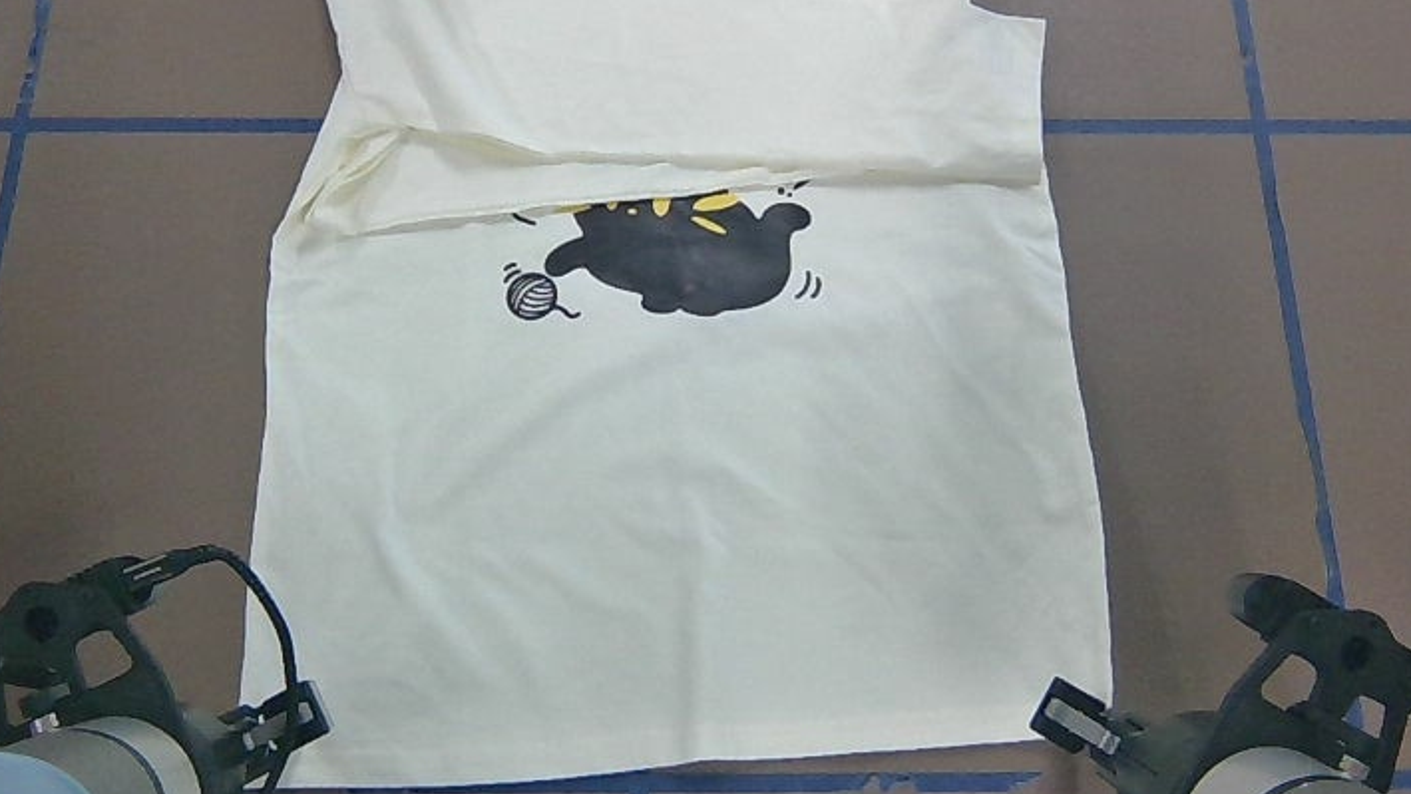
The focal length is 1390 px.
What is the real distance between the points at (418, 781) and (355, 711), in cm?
5.2
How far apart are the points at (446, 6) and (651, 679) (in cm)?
45.3
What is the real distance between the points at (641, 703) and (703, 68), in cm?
39.9
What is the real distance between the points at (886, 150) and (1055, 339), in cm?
15.6
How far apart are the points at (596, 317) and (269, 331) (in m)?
0.20
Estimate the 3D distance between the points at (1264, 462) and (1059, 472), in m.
0.12
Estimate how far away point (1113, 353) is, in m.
0.85
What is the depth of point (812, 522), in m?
0.81
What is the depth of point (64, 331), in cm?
85.0
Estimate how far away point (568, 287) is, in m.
0.86
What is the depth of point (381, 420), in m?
0.82
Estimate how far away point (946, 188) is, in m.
0.88
